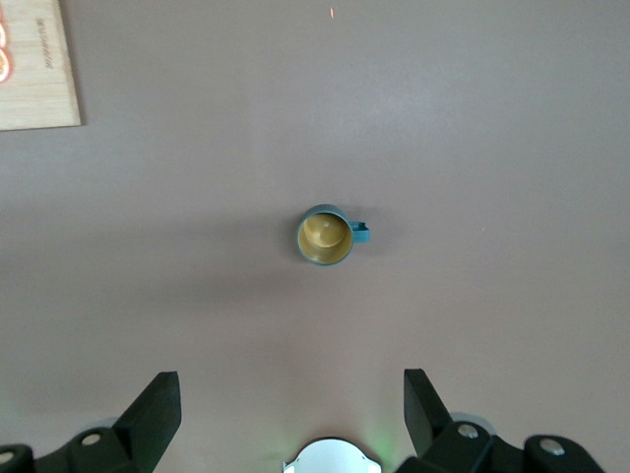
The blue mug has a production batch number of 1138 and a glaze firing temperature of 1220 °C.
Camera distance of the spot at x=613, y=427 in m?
roughly 0.696m
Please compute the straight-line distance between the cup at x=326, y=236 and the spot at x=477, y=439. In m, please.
roughly 0.543m
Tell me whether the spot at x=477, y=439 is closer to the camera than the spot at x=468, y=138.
yes
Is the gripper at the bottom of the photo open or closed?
It is open.
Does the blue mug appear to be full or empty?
It appears empty.
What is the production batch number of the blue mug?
1138
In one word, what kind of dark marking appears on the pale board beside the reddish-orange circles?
Lettering
